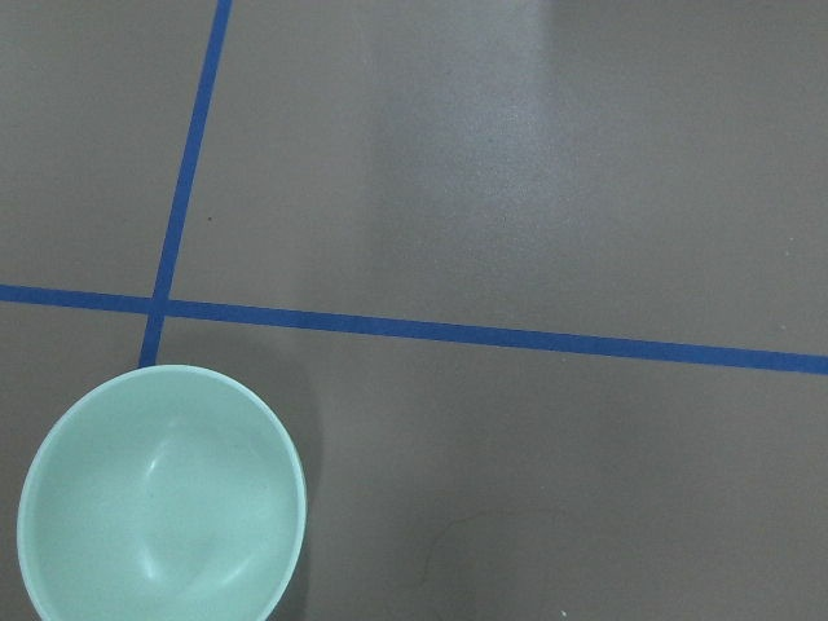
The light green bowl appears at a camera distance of 32.0 centimetres.
